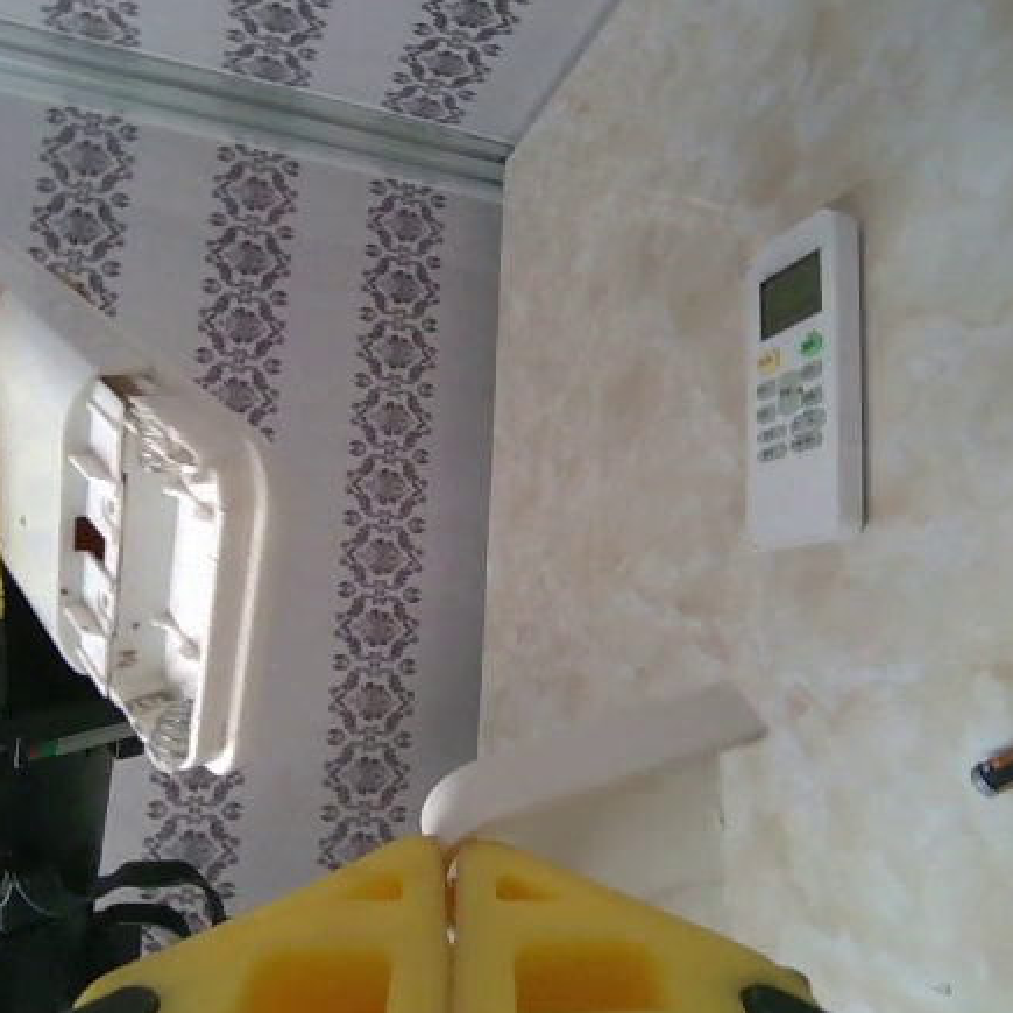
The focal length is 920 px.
Would shoving the white remote control rightward bring it closer to the middle of the picture?
no
To shove the white remote control toward the middle of the image, which side of it do you press on, right or left?
right
